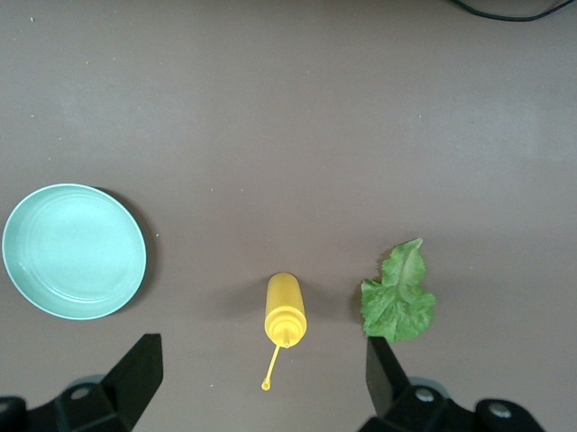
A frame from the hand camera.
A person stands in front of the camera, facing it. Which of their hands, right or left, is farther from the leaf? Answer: right
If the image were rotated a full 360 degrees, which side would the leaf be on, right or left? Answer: right
